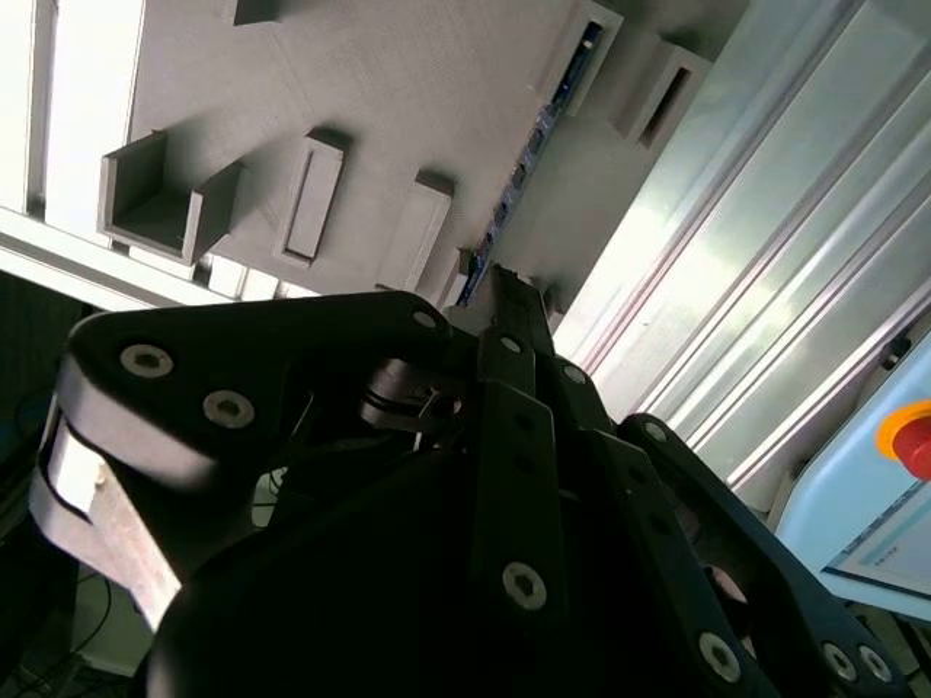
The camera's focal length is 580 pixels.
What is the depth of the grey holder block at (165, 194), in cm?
21.8
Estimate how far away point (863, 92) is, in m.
0.227
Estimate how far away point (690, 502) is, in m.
0.106
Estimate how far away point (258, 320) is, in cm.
9.3
